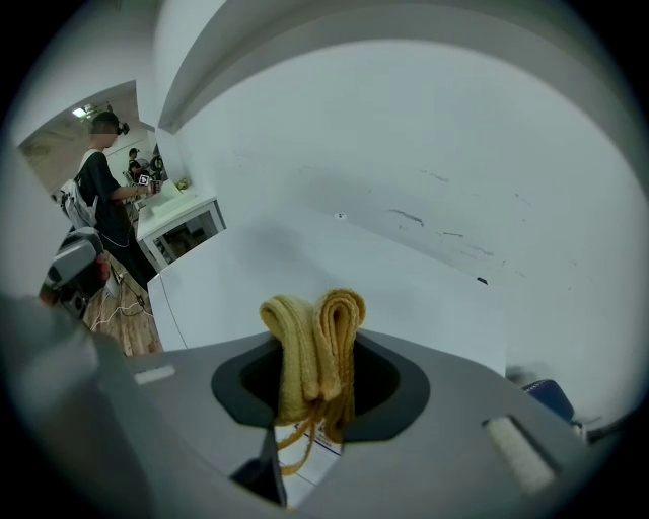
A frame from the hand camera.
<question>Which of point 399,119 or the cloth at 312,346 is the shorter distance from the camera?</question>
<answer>cloth at 312,346</answer>
